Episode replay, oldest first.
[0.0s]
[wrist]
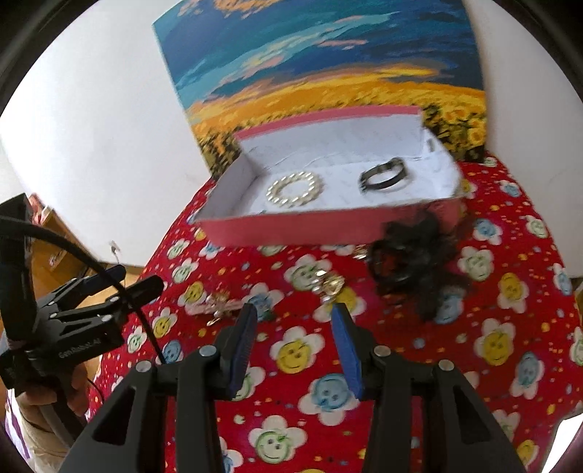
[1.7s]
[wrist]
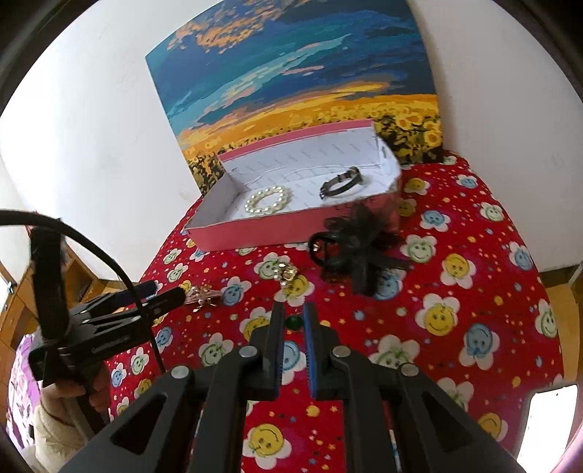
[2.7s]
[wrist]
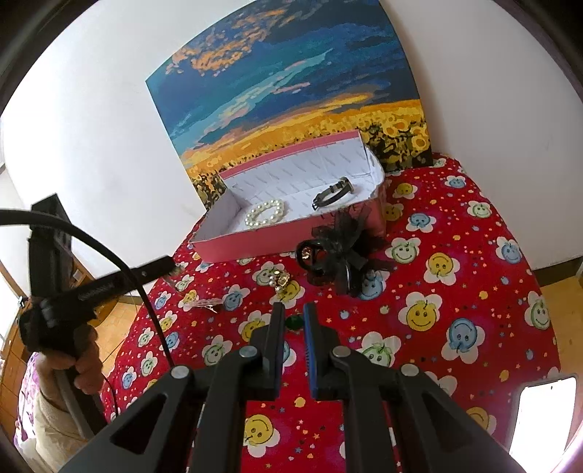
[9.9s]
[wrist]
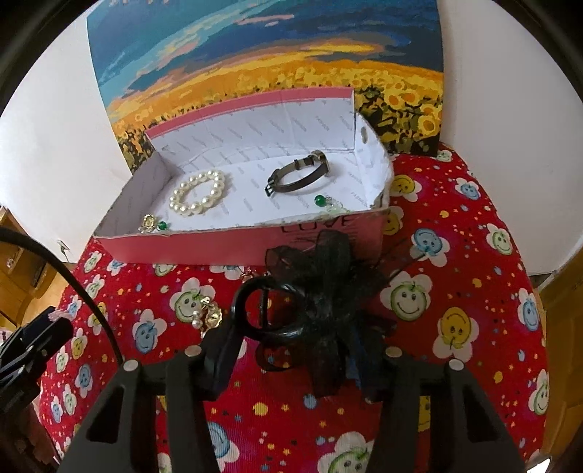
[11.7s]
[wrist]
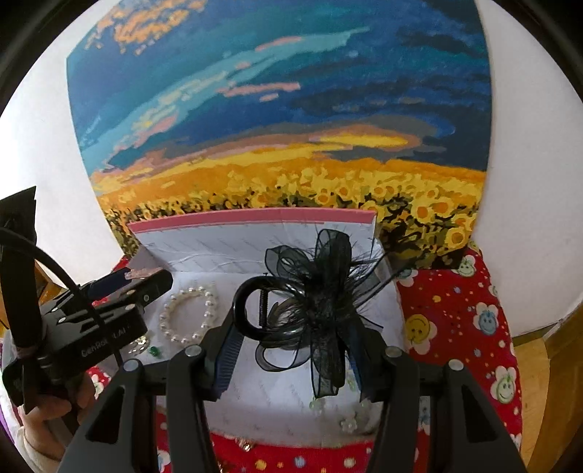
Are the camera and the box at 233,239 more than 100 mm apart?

yes

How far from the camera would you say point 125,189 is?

~225 mm

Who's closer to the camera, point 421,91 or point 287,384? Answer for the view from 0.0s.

point 287,384

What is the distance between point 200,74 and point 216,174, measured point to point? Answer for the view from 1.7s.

~221 mm

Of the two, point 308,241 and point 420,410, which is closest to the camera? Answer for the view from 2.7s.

point 420,410

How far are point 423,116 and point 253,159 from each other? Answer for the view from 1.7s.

~301 mm

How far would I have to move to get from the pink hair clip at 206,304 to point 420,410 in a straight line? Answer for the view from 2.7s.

~271 mm

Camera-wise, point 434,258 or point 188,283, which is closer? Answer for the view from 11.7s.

point 434,258

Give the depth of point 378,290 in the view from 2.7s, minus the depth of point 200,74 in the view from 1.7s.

-90 mm

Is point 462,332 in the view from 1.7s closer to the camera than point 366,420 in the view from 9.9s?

no

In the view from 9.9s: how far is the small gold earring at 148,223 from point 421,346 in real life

~297 mm

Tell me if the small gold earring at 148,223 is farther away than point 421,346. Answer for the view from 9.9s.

yes

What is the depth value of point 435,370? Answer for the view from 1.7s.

~122 mm

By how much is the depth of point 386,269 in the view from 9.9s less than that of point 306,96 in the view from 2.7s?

152 mm

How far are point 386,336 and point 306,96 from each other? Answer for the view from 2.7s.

~361 mm

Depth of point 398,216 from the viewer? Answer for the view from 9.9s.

~183 mm

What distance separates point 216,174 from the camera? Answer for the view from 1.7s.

~433 mm

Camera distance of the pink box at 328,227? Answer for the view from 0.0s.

~199 mm

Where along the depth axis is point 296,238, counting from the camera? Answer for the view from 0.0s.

~224 mm

